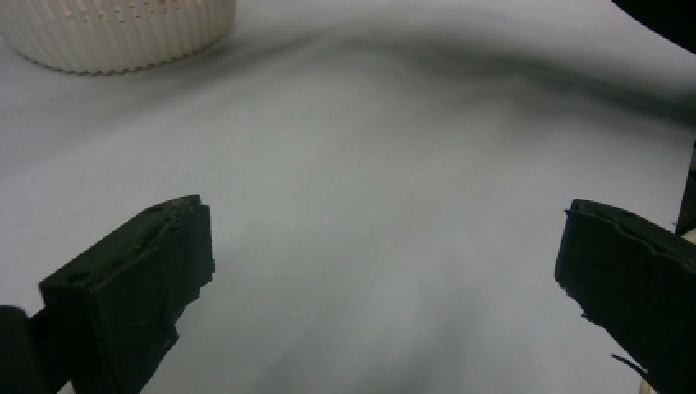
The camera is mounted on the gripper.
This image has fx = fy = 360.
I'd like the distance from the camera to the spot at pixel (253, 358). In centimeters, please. 12
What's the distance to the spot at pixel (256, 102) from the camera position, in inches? 9
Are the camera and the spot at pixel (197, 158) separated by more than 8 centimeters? yes
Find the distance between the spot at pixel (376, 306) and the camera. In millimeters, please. 141
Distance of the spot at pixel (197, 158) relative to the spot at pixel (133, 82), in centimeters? 8
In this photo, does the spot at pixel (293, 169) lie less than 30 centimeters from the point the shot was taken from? yes
